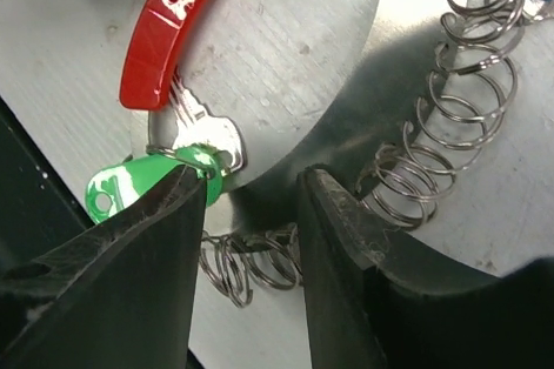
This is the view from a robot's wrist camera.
[request] Is it true that the green key near (121, 182) is anywhere but the right half of the image? Return JSON.
[reply] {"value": "yes"}
[request] Suppose the planner mirrors the frame horizontally. Which side, right or left, holds the green key near (121, 182)? Return JSON.
[reply] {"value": "right"}
